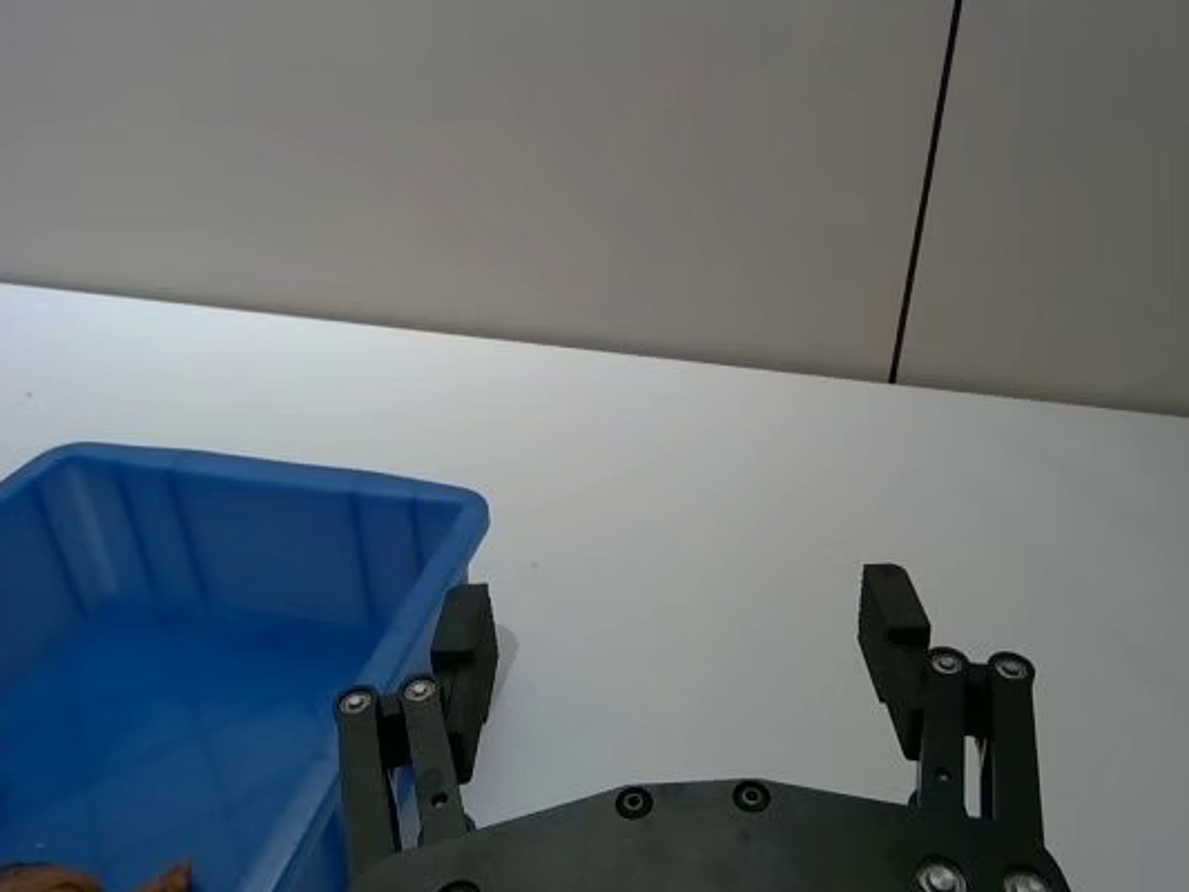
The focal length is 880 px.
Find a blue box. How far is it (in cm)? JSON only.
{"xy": [161, 614], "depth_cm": 35.5}
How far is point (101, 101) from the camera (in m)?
0.58
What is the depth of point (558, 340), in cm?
60.9
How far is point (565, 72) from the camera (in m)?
0.52
